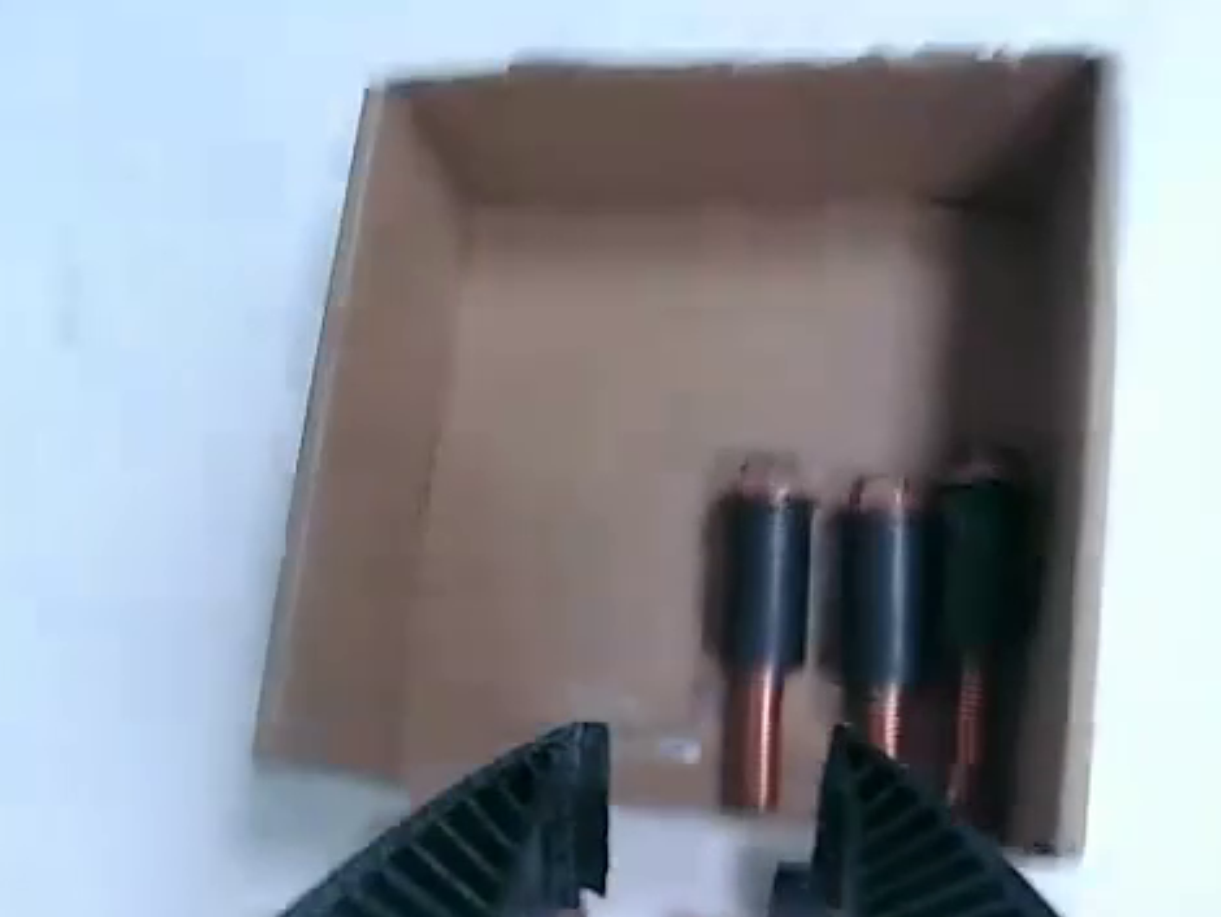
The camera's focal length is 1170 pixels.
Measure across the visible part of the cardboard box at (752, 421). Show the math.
True span: about 15.3 cm
Edge pixels: (316, 378), (1102, 456)
Span in the image = sqrt((1102 - 316)^2 + (456 - 378)^2) = 790 px
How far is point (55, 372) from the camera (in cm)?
31.6
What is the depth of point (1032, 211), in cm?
26.1
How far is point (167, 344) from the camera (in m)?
0.310
